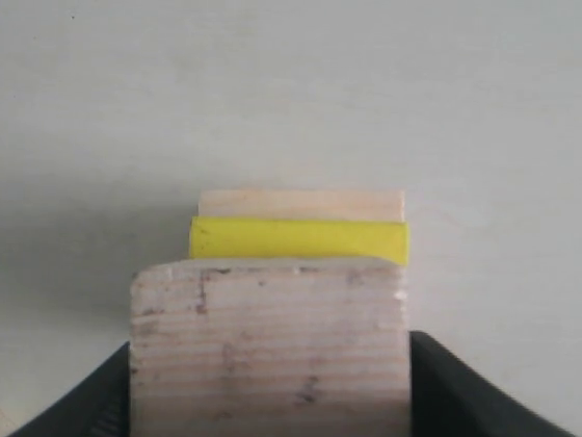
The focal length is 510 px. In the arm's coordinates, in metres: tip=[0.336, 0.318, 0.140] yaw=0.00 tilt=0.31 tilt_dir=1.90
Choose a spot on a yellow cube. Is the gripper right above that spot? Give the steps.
Yellow cube: pixel (297, 237)
Where the gripper would land: (279, 373)
Gap right in the picture ≈ 0.003 m
Gap up in the picture ≈ 0.030 m
Picture right, in the arm's axes = (cos(yaw), sin(yaw)) = (cos(0.00), sin(0.00)) = (1.000, 0.000)
Picture up, in the arm's axes = (-sin(yaw), cos(yaw)) = (0.000, 1.000)
Move = gap right × picture right + gap up × picture up = 0.003 × (1.000, 0.000) + 0.030 × (0.000, 1.000) = (0.003, 0.030) m
New position = tip + move = (0.336, 0.318) + (0.003, 0.030) = (0.339, 0.348) m
Length of the move = √(0.003² + 0.030²) = 0.030 m
Lined up (within 0.02 m)? 0.030 ≥ 0.02, so no
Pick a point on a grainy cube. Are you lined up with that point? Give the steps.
Grainy cube: pixel (269, 376)
Where the gripper would land: (279, 373)
Gap right in the picture ≈ 0.000 m
Gap up in the picture ≈ 0.008 m
Picture right, in the arm's axes = (cos(yaw), sin(yaw)) = (cos(0.00), sin(0.00)) = (1.000, 0.000)
Picture up, in the arm's axes = (-sin(yaw), cos(yaw)) = (0.000, 1.000)
Move = gap right × picture right + gap up × picture up = 0.000 × (1.000, 0.000) + 0.008 × (0.000, 1.000) = (0.000, 0.008) m
New position = tip + move = (0.336, 0.318) + (0.000, 0.008) = (0.336, 0.326) m
Length of the move = √(0.000² + 0.008²) = 0.008 m
Lined up (within 0.02 m)? 0.008 < 0.02, so yes
